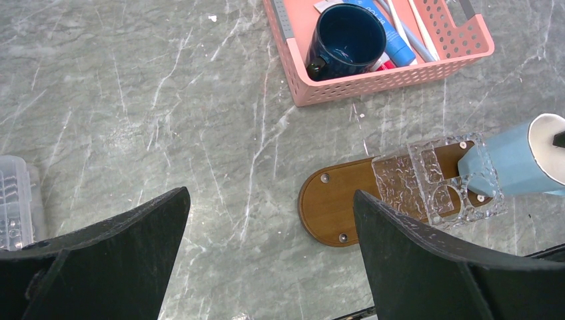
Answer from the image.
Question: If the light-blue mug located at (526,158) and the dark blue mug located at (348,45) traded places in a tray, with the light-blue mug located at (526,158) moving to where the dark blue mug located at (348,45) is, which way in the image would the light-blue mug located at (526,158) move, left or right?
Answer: Left

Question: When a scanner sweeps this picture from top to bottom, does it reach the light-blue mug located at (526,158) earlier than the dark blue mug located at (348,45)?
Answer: No

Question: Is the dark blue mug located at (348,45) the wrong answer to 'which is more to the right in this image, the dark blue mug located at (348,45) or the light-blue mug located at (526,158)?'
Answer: Yes

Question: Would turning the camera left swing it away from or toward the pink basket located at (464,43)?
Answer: Away from

